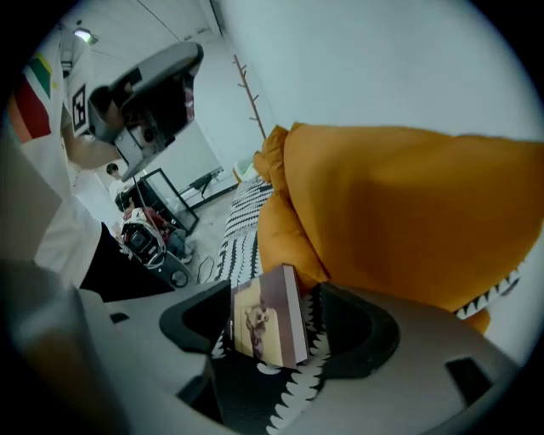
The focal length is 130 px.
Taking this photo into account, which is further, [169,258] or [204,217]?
[204,217]

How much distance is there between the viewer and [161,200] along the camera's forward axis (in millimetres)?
1347

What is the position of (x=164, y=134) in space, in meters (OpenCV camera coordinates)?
(-0.152, -0.117, 0.128)

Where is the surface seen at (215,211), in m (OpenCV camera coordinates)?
(-0.909, -0.092, 1.916)

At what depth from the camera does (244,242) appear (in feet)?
1.73

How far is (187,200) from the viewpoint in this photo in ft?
7.62

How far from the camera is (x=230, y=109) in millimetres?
1568

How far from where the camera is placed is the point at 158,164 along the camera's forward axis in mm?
1965

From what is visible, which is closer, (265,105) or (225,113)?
(265,105)

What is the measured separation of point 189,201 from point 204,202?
0.32 m

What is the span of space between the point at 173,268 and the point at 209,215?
1099 mm

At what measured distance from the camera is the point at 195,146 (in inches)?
77.67

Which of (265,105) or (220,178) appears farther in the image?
(220,178)

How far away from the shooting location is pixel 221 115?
1617mm

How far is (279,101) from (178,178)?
7.851 ft

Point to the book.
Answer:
(263,327)

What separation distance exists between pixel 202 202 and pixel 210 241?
1.32 meters

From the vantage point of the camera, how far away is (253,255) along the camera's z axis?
0.45 m
